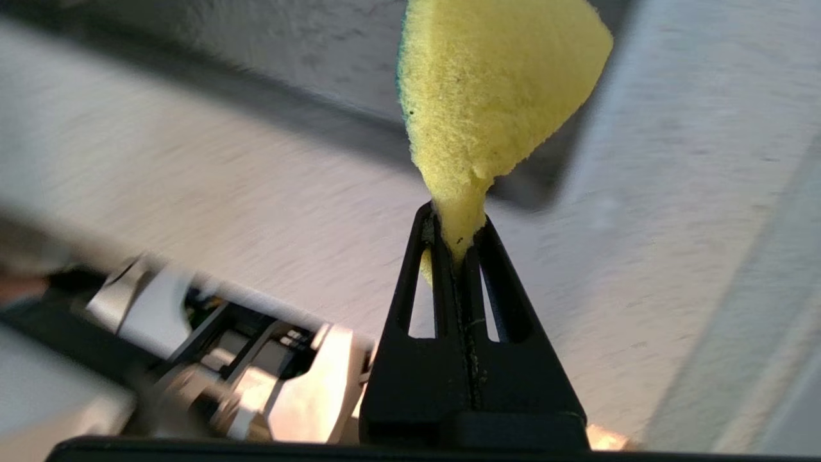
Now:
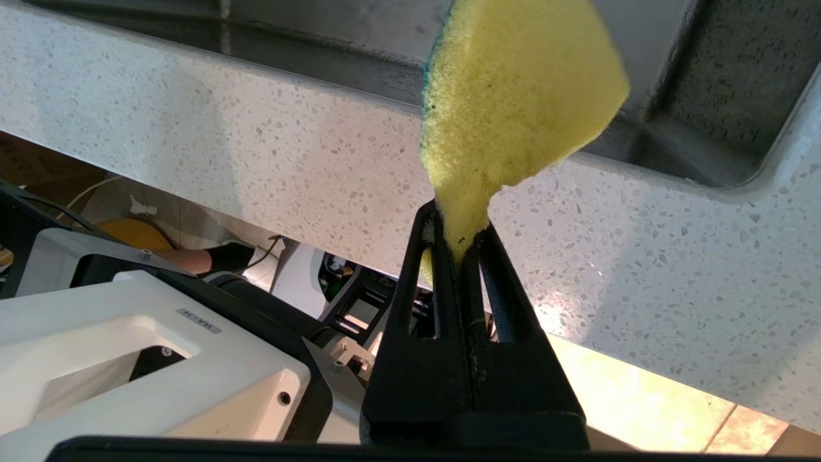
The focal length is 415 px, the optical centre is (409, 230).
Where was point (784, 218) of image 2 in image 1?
[562, 242]
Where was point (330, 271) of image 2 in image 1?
[194, 301]
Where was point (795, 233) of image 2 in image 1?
[570, 254]
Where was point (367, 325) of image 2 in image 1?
[232, 358]
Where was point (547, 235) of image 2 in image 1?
[373, 250]
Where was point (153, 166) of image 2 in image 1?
out of view
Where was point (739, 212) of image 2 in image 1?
[530, 235]
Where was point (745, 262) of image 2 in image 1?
[536, 279]
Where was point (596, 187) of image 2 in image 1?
[416, 207]
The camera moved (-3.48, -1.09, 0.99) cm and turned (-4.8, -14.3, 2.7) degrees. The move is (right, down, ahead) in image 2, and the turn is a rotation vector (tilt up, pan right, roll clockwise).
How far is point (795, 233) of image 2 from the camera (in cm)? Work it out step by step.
Match in image 1: (570, 254)
Lens distortion: too large to triangulate
Depth by eye ≈ 18.0 cm
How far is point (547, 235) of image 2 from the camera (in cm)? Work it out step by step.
Match in image 1: (373, 250)
Lens distortion: small
Corrected for the turn = (373, 250) rotated by (4.8, 14.3, -2.7) degrees = (477, 214)
Parallax in x = 477 - 547 = -70 px
Pixels from centre = 477 - 409 = 68 px
Depth = (focal length * move right - pixels from centre * move ahead) / parallax = (415 * (-3.48) - 68 * 0.99) / (-70) = (-1444.2 - 67.32) / (-70) = -1511.52 / (-70) = 21.6 cm
